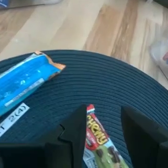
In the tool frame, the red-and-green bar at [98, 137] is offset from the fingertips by 0.1 inches left, 1.9 inches down and 1.2 inches forward.
